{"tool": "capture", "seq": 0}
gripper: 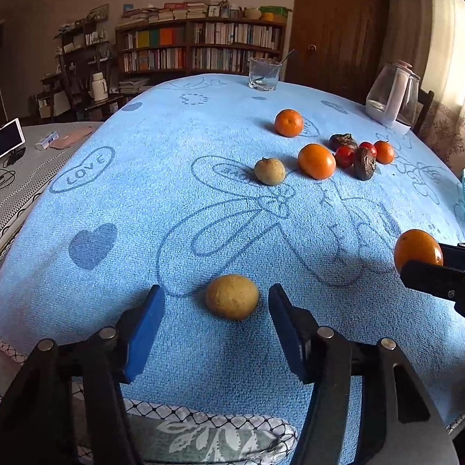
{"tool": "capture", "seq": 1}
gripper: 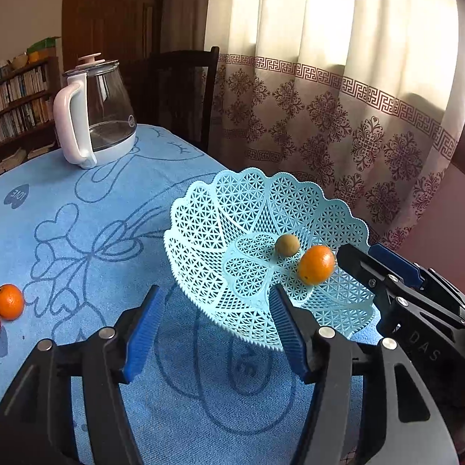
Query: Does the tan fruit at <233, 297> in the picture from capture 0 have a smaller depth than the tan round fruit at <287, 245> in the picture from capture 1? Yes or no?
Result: yes
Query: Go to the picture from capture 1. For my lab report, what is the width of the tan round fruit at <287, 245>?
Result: 1.1 inches
